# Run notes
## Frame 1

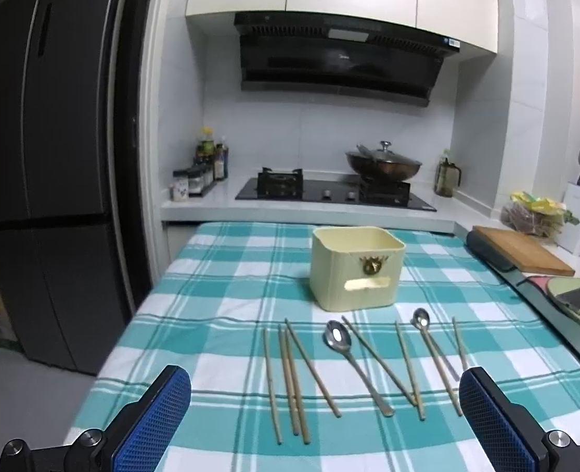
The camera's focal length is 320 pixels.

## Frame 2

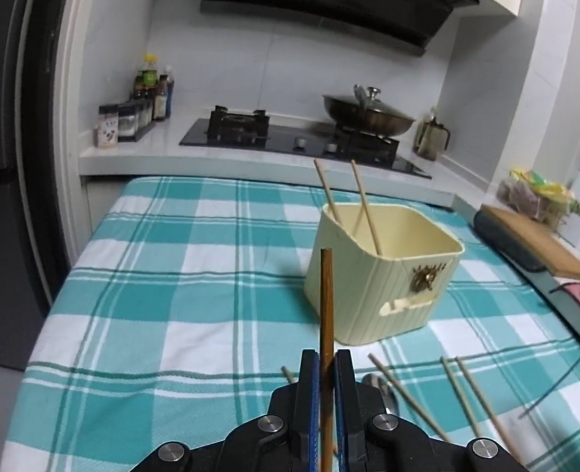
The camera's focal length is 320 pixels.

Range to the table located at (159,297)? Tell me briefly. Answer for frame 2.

Roughly 373 millimeters.

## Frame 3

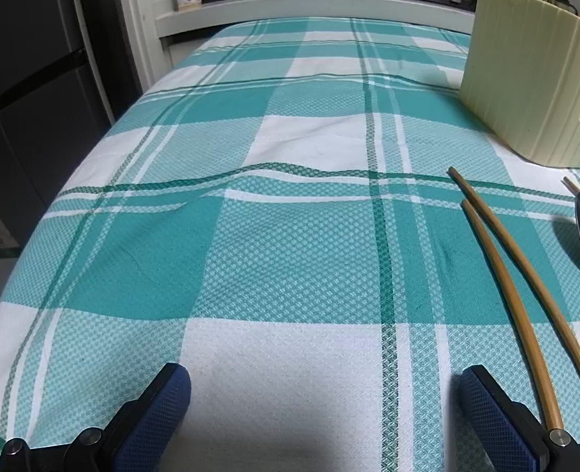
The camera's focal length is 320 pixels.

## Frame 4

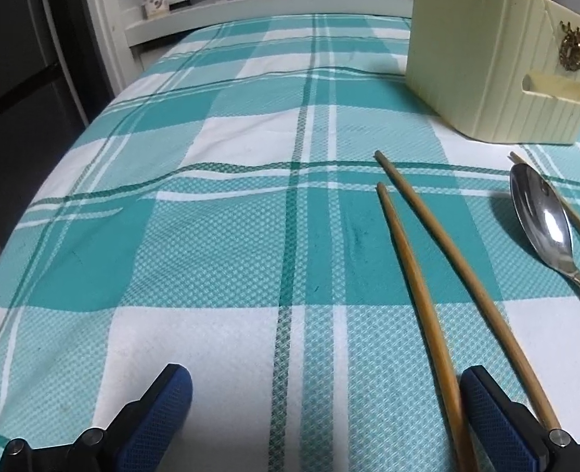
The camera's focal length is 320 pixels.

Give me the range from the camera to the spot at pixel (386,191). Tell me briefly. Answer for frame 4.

Looks like 166 millimeters.

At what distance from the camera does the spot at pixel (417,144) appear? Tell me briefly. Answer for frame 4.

Depth: 198 millimeters.

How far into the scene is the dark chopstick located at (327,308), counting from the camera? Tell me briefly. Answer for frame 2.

Depth: 135 millimeters.

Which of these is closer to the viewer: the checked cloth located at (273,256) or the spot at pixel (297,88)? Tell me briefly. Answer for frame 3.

Closer: the checked cloth located at (273,256)

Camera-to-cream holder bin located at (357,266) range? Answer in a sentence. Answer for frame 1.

It's roughly 559 millimeters from the lens.

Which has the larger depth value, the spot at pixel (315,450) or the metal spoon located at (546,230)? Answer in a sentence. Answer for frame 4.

The metal spoon located at (546,230) is deeper.

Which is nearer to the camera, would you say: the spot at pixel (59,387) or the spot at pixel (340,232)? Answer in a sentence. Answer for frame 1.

The spot at pixel (340,232) is in front.

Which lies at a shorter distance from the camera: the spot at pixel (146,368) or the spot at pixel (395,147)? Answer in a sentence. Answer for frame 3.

That's the spot at pixel (146,368).

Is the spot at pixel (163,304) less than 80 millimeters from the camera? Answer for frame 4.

nope

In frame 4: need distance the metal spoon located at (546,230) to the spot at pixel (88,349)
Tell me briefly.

Roughly 229 millimeters in a straight line.

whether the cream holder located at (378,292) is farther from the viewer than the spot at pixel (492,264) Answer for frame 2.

nope

